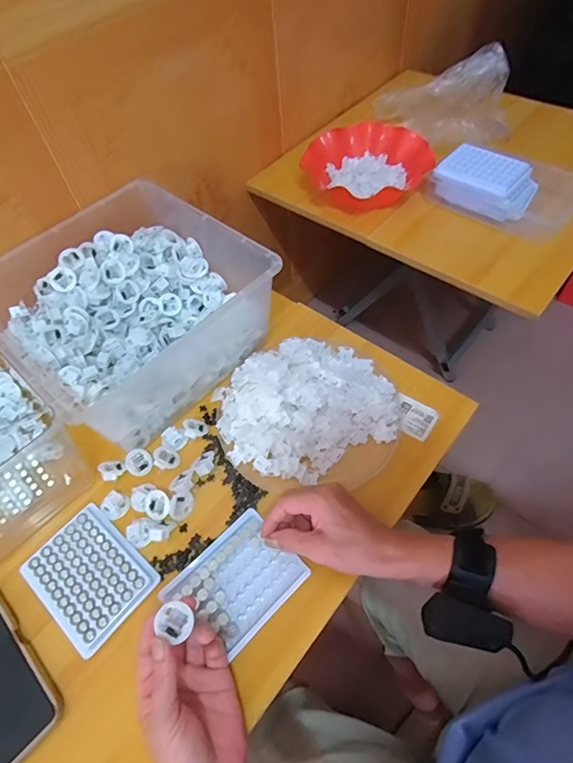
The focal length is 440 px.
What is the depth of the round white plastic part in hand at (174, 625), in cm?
38.2
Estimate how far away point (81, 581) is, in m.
0.47
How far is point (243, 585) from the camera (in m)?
0.44
